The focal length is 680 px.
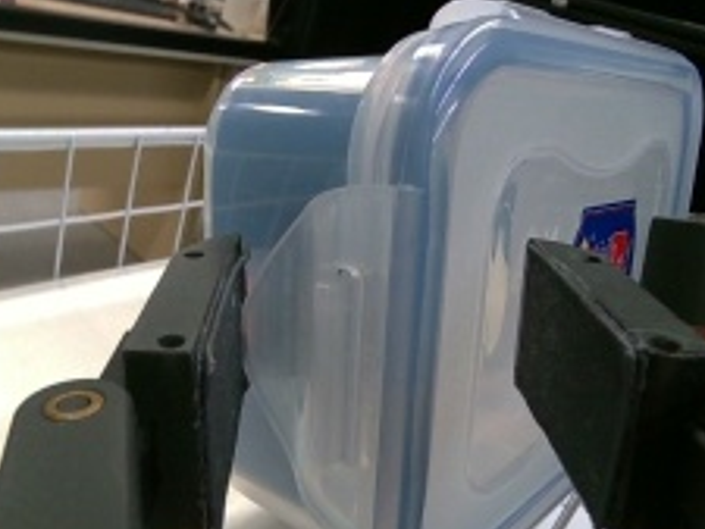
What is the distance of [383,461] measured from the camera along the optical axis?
0.107 m

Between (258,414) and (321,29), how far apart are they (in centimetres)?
145.8

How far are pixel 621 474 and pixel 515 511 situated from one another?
3.47 inches

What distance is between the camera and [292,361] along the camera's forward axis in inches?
4.66

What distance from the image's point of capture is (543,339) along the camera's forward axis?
9.8cm

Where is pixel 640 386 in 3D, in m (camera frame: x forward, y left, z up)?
(0.074, -0.031, -0.013)

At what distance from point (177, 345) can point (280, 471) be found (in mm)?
63

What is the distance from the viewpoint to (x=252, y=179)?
0.125m

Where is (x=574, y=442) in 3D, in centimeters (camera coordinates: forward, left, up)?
(8.9, -2.9, -2.3)

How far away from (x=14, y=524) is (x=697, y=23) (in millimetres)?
1317

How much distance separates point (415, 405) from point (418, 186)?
1.30 inches

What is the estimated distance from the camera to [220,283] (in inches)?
3.72

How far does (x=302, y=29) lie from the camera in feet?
4.849

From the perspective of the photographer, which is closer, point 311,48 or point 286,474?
point 286,474

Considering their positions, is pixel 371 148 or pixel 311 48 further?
pixel 311 48

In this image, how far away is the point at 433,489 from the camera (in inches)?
4.54

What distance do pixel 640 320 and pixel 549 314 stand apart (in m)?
0.018

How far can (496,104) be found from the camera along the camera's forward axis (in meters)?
0.105

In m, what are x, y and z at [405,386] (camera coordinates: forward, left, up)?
(0.102, -0.008, -0.018)

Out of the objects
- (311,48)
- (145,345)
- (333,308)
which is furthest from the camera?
(311,48)

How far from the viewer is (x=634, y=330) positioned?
0.254ft

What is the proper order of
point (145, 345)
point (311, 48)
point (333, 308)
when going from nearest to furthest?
point (145, 345), point (333, 308), point (311, 48)

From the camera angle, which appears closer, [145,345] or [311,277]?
[145,345]
